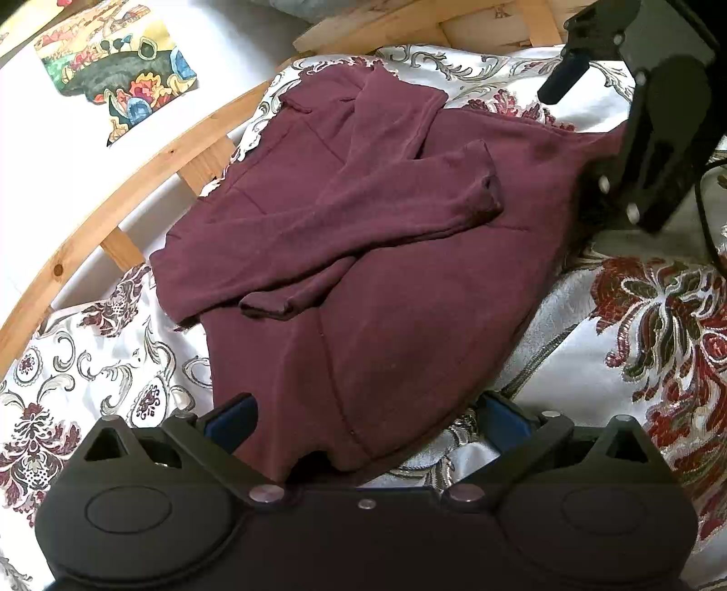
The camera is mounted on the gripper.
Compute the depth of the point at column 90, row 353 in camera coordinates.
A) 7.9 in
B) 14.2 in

B

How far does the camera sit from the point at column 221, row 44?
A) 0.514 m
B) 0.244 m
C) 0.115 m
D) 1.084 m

A

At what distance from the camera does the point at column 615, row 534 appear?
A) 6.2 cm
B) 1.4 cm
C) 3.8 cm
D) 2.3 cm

C

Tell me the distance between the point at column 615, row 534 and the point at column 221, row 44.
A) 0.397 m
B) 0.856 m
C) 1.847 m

B

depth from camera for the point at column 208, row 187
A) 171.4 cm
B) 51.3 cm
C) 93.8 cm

B

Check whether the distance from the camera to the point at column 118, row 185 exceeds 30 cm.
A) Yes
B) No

A

